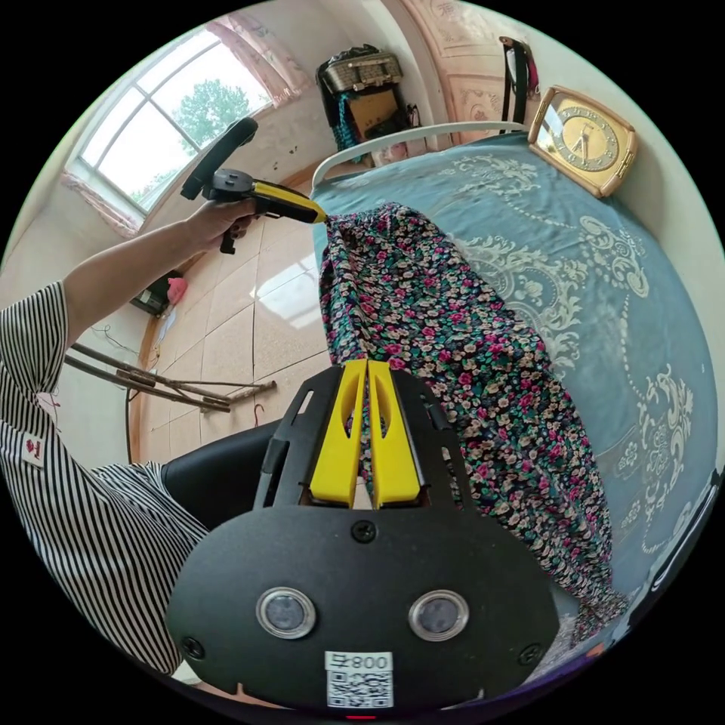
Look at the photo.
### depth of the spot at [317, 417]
8.2 centimeters.

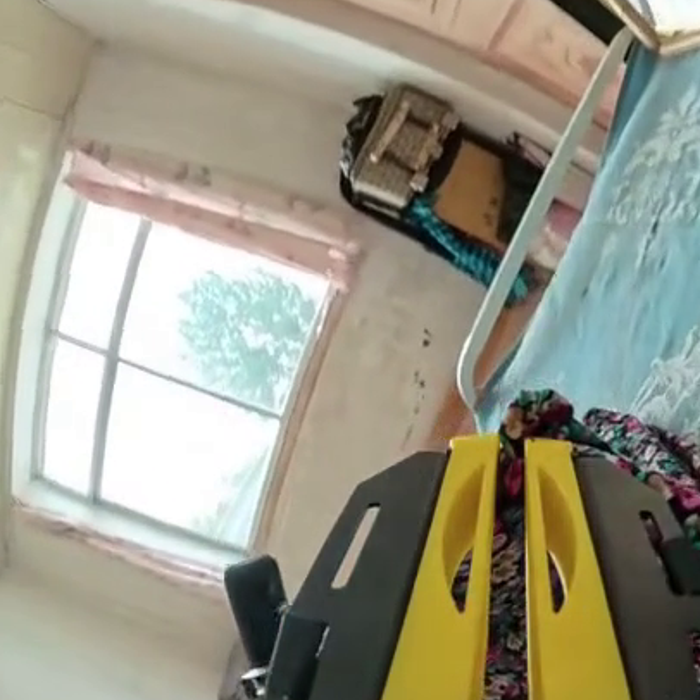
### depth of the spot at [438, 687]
5.7 centimeters.

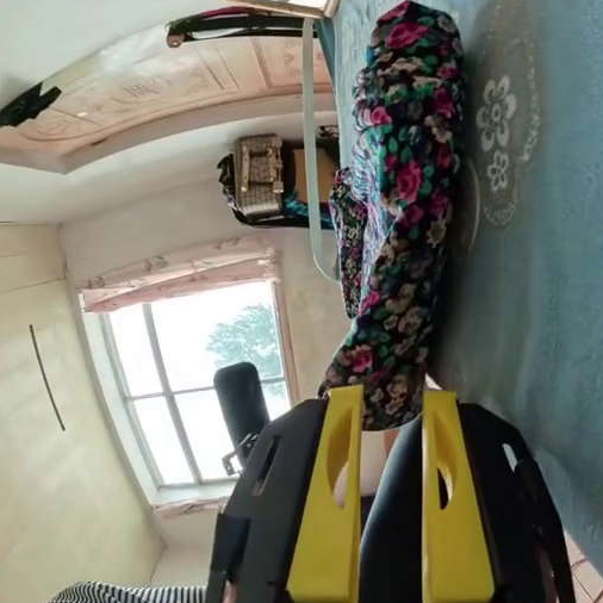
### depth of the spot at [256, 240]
294.1 centimeters.

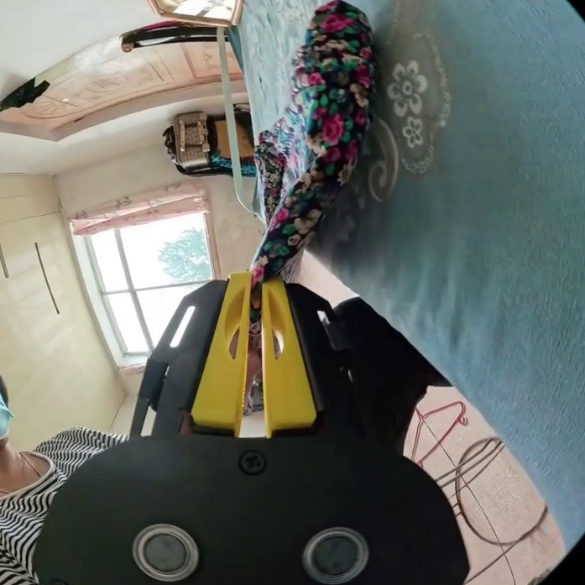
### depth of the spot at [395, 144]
14.3 centimeters.

